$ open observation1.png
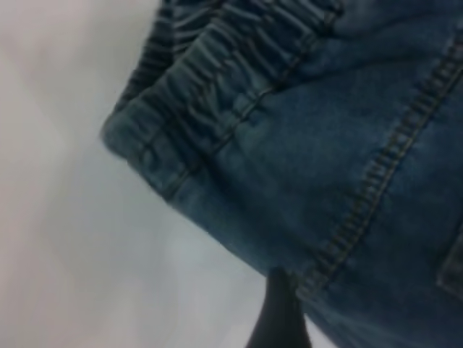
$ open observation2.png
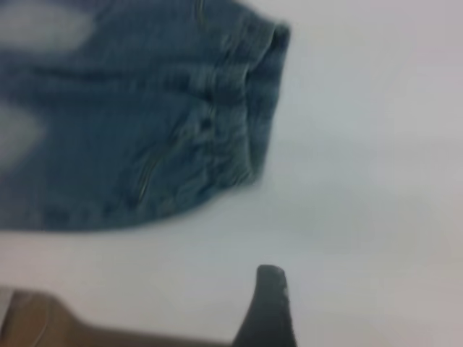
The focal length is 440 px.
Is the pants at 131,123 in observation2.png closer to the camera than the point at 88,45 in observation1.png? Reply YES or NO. NO
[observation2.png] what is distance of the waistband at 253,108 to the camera about 18.9 in
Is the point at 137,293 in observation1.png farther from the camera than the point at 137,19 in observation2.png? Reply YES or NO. NO
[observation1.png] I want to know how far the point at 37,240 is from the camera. about 11.8 in
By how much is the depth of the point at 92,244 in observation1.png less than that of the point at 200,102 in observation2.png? 7.9 in
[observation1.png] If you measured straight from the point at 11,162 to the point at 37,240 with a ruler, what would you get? about 2.2 in
